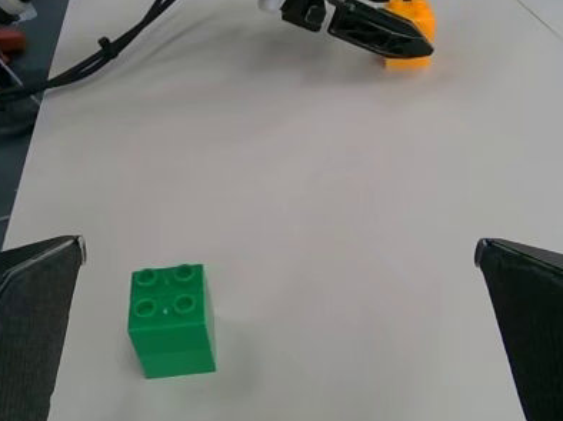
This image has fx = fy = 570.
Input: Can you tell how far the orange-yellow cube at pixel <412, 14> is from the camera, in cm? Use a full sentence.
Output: The camera sees the orange-yellow cube at pixel <412, 14> at a depth of 38.5 cm.
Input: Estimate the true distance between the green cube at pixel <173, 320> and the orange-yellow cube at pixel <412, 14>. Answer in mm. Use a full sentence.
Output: The orange-yellow cube at pixel <412, 14> lies at a distance from the green cube at pixel <173, 320> of about 280 mm.
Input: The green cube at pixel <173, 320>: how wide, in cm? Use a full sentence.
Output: The real width of the green cube at pixel <173, 320> is roughly 3.2 cm.
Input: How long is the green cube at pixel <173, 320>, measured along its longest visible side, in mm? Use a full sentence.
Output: The span of the green cube at pixel <173, 320> along its longest direction is 46 mm.
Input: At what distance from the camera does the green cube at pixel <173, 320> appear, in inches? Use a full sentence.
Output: From the viewpoint of this photo, the green cube at pixel <173, 320> is 8.6 in away.
